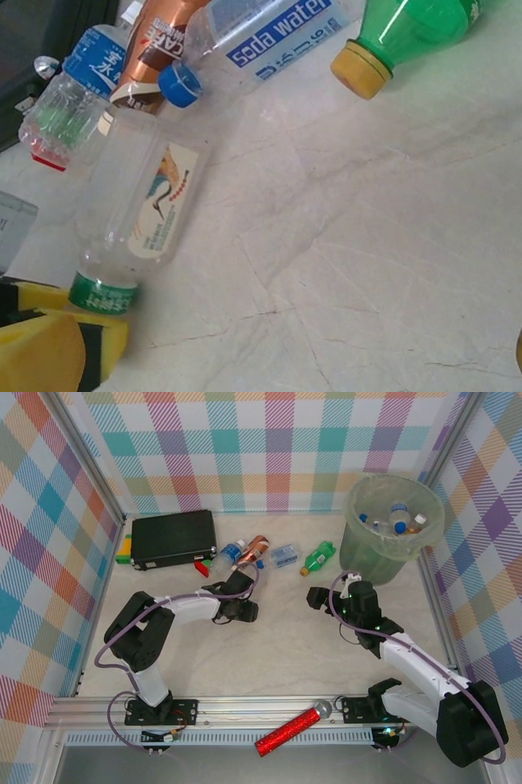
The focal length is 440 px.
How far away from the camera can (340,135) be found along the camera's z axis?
0.269 meters

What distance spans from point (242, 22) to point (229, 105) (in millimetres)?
79

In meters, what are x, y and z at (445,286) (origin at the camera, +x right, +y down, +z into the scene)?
(0.087, 0.043, 0.203)

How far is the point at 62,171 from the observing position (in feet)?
1.505

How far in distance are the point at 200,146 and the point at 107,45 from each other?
0.471ft

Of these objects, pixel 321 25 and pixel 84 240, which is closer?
pixel 321 25

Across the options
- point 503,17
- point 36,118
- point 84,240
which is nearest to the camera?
point 503,17

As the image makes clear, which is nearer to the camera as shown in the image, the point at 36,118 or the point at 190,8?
the point at 190,8

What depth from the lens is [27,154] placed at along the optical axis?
0.520 m

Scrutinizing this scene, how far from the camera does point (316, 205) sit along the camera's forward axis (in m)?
0.262

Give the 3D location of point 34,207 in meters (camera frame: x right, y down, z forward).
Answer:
(-0.131, 0.006, 0.265)

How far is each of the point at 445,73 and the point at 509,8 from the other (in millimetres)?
49

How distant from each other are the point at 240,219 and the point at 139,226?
6.5 cm

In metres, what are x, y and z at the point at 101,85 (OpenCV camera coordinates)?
(-0.138, -0.096, 0.386)

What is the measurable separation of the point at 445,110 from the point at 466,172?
0.039 metres

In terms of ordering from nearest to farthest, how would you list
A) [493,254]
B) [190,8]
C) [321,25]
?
[493,254] < [321,25] < [190,8]

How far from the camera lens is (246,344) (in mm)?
259

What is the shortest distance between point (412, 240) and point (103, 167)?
20.1 cm

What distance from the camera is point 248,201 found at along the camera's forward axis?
0.968 feet

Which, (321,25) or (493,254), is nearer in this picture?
(493,254)

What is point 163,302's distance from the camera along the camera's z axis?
1.017 feet

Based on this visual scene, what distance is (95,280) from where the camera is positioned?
296 millimetres

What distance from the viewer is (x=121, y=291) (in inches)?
11.91
